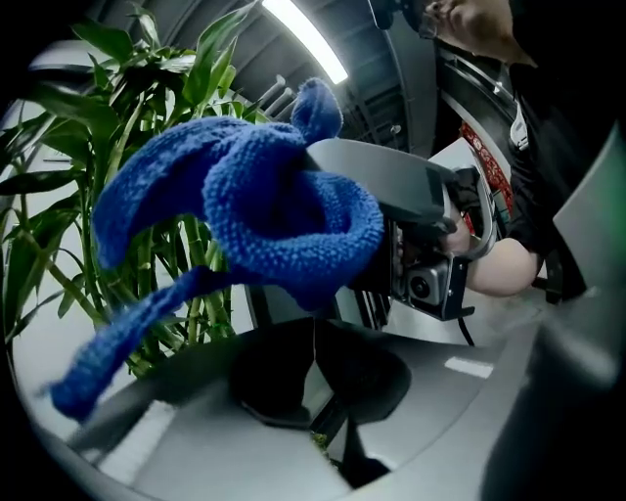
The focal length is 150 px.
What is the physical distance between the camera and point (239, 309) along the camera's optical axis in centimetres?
60.9

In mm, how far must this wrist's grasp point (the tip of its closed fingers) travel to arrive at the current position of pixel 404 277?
88

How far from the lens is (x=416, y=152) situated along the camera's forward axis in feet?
8.043

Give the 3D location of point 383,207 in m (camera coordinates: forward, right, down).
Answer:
(0.076, 0.040, -0.022)

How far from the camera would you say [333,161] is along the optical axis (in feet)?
0.221

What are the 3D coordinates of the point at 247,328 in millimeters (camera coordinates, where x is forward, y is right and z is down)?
(601, -299, 375)

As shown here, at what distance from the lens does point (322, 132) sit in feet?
0.242

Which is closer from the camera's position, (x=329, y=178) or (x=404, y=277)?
(x=329, y=178)

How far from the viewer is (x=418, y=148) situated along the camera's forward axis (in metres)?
2.332

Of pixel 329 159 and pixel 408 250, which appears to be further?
pixel 408 250

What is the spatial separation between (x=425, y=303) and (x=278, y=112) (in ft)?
7.027

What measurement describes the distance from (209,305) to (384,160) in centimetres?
24.6

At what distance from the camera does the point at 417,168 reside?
0.072 metres

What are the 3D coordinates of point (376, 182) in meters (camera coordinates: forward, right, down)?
(0.069, 0.033, -0.034)

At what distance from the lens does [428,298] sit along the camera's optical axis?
106 mm

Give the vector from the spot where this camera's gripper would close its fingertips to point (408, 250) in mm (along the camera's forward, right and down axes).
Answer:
(23, 88, -50)

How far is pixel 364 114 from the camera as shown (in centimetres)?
176.6

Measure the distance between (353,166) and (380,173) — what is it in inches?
0.59

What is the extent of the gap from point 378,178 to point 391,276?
0.332ft

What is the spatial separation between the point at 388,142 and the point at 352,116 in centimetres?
105.3

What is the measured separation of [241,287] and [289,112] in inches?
76.39

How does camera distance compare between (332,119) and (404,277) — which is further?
(404,277)

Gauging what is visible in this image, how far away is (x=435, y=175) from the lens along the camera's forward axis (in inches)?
2.92
